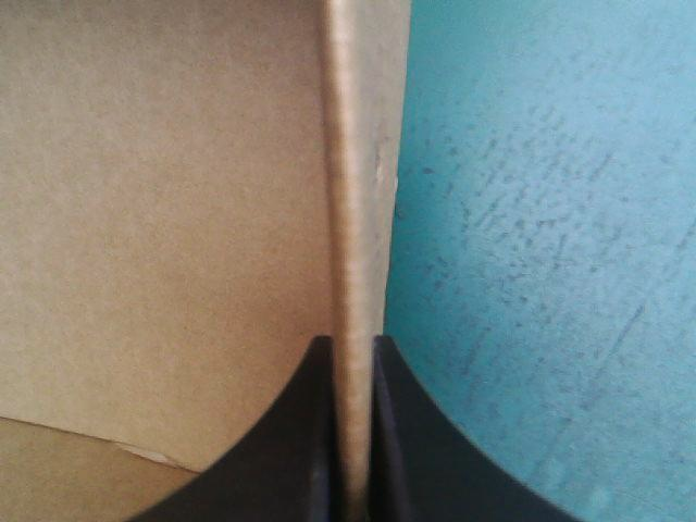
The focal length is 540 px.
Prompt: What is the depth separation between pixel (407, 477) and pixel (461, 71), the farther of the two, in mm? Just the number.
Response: 193

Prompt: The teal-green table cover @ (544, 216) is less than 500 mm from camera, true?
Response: Yep.

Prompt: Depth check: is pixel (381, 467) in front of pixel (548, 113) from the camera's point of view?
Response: Yep.

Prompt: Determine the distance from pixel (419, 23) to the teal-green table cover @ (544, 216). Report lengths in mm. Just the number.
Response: 112

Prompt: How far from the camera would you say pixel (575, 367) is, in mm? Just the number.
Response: 238

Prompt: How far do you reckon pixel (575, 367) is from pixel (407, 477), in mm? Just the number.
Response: 195

